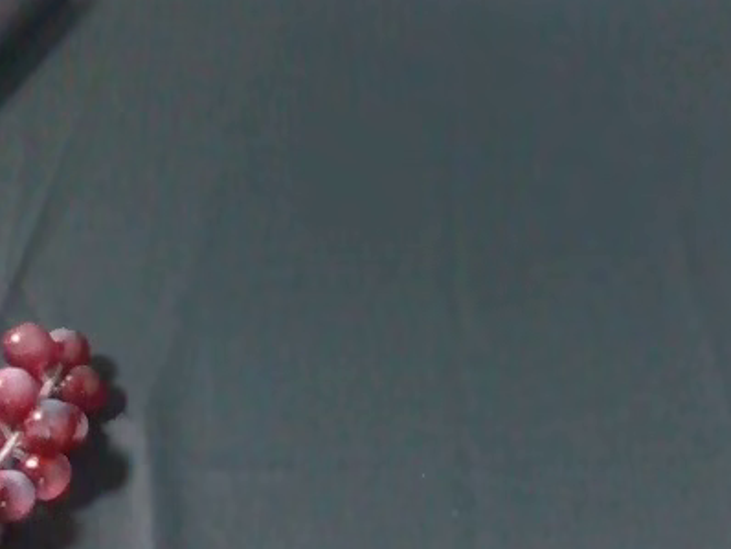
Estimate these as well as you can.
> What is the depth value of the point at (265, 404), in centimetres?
About 44.5 centimetres.
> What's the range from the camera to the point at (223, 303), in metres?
Looks like 0.487 metres.
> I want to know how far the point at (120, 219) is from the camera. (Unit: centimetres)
It's about 53.3 centimetres away.
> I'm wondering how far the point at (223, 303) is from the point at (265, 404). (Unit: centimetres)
About 6.2 centimetres, straight-line.
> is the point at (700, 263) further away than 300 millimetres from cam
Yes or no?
Yes.
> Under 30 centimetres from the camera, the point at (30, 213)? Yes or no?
No.
